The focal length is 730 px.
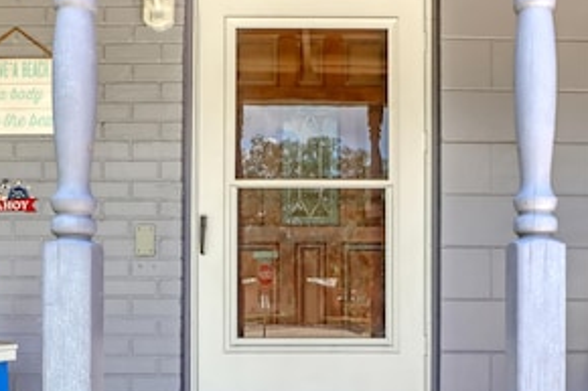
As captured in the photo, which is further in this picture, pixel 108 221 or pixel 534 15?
pixel 108 221

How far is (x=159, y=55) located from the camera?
307cm

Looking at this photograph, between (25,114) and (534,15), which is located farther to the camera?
(25,114)

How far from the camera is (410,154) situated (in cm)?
312

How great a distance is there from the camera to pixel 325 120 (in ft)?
10.4

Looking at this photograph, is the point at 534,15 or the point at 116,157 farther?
the point at 116,157

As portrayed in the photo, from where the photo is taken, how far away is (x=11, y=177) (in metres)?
3.04

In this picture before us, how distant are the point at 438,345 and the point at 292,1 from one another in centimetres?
157

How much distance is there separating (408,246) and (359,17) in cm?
99

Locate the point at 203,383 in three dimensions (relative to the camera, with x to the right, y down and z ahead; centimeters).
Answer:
(-38, 80, 303)

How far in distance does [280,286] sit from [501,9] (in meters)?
1.47

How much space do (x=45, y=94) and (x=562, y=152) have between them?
2139 millimetres

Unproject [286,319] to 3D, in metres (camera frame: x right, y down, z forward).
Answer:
(-0.03, 0.53, 3.07)

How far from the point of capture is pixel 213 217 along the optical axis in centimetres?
309

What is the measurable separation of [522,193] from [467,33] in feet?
5.27

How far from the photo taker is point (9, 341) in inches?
118

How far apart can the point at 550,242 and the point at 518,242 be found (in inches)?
2.7

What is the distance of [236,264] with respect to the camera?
3088mm

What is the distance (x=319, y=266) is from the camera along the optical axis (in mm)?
3094

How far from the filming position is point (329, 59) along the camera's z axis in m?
3.18

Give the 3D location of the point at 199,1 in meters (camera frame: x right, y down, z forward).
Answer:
(-0.39, -0.81, 3.18)
